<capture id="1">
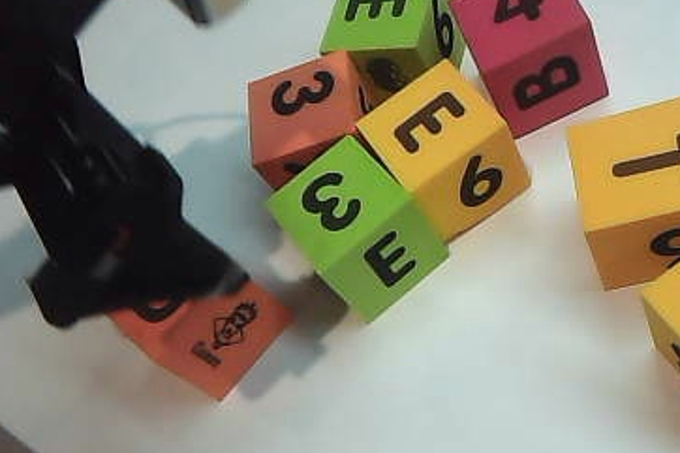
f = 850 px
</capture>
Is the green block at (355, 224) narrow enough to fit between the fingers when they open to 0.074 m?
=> yes
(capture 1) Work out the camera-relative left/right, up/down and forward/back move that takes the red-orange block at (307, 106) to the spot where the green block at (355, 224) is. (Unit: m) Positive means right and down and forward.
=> 0.026, 0.056, -0.039
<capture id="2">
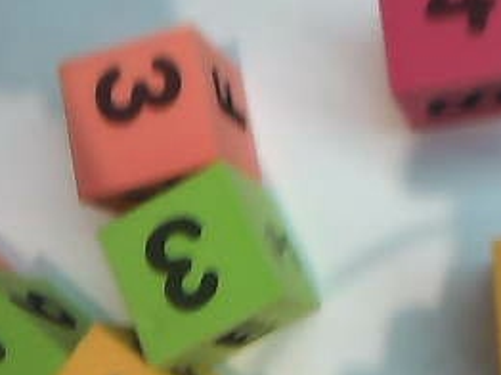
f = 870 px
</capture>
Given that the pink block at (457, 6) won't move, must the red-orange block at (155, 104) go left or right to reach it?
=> right
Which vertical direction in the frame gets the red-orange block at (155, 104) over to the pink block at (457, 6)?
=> up
